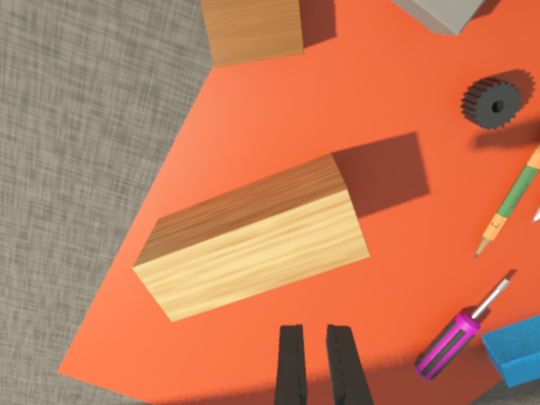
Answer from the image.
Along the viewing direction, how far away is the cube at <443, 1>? Depth: 0.17 metres.
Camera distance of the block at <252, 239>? I'd say 0.20 metres.
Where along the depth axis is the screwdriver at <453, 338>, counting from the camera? 0.29 metres.
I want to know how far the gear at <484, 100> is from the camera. That's 0.20 metres.
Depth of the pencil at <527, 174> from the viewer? It's roughly 0.24 metres from the lens.
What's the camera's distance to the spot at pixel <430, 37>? It's roughly 0.20 metres from the lens.
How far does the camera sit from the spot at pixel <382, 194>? It's roughly 0.25 metres from the lens.
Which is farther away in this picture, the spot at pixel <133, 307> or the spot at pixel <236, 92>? Looks like the spot at pixel <133, 307>.
